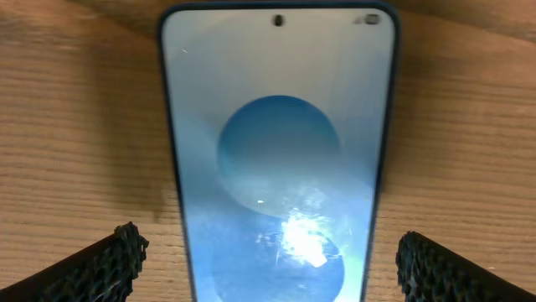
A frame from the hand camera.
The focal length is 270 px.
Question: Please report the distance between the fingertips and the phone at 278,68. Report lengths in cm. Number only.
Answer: 6.1

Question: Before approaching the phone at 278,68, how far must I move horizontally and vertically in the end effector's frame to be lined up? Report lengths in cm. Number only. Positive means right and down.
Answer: 0.4, -5.8

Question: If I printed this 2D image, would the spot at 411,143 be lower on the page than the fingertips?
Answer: no

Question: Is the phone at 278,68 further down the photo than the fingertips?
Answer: no

